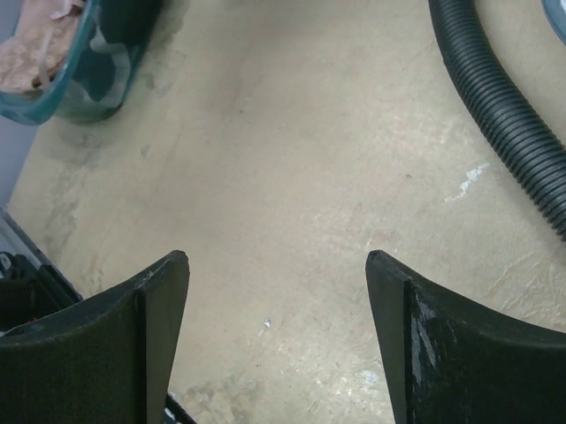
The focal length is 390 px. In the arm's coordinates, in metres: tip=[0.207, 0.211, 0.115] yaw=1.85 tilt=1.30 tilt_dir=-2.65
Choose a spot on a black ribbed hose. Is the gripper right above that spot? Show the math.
Black ribbed hose: pixel (529, 141)
Where the gripper would land: (385, 290)
Offset right in the image ≈ 0.089 m
Offset up in the image ≈ 0.059 m
Image right, in the arm's axes = (cos(yaw), sin(yaw)) = (cos(1.85), sin(1.85)) = (-0.276, 0.961)
Image up, in the arm's axes = (-sin(yaw), cos(yaw)) = (-0.961, -0.276)
Move = offset right × image right + offset up × image up = 0.089 × (-0.276, 0.961) + 0.059 × (-0.961, -0.276) = (-0.081, 0.069) m
New position = tip + move = (0.207, 0.211) + (-0.081, 0.069) = (0.126, 0.280) m
Distance to move = √((-0.081)² + 0.069²) = 0.106 m
Lined up (within 0.02 m)? 0.106 ≥ 0.02, so no
